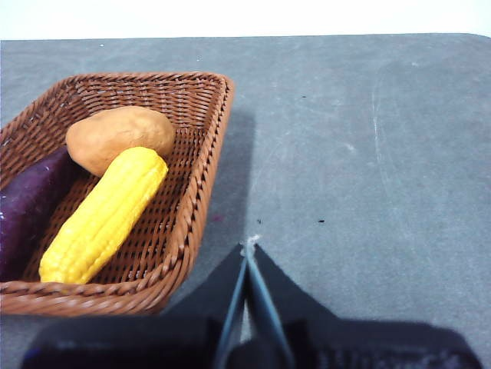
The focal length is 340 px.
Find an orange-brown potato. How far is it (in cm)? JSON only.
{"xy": [119, 138], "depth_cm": 28.6}
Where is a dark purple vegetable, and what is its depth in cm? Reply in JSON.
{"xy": [27, 207], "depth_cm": 24.2}
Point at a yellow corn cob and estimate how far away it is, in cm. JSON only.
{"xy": [107, 211], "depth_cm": 23.4}
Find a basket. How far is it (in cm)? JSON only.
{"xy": [196, 192], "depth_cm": 22.8}
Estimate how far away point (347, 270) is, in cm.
25.4
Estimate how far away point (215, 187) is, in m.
0.33
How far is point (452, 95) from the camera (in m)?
0.47
